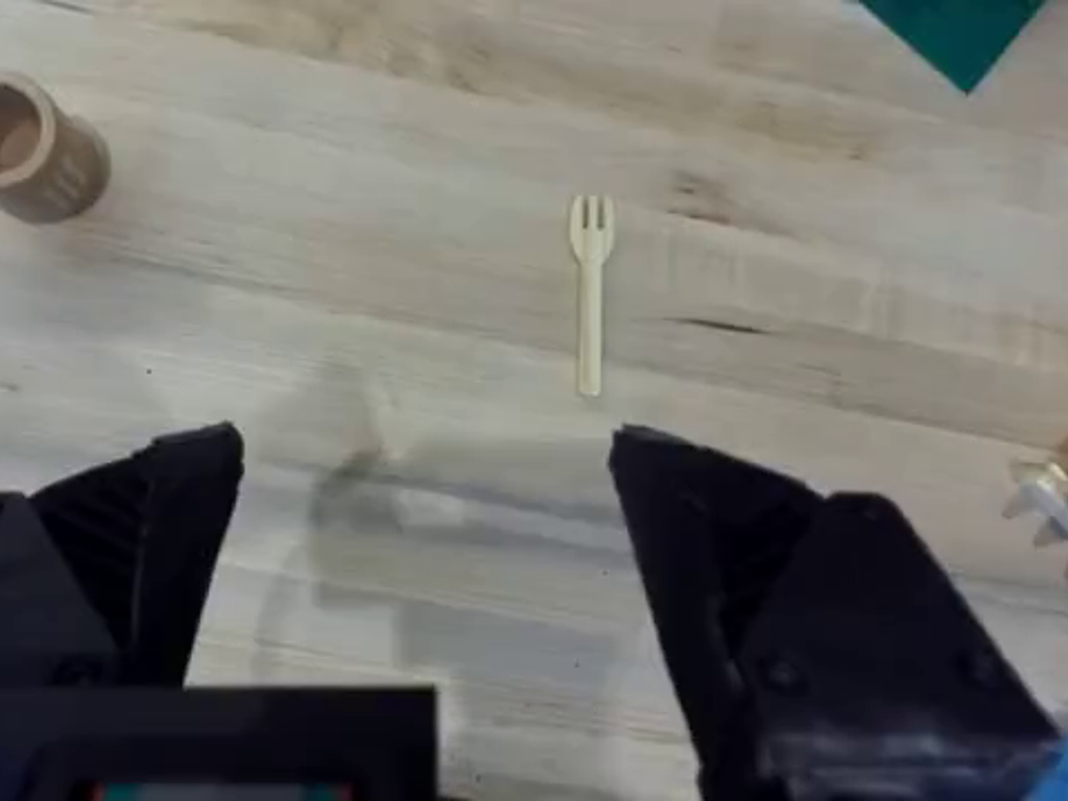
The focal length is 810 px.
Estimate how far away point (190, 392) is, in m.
0.433
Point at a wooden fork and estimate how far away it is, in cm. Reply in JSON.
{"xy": [590, 290], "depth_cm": 44.9}
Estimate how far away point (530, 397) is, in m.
0.446
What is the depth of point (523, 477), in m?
0.442
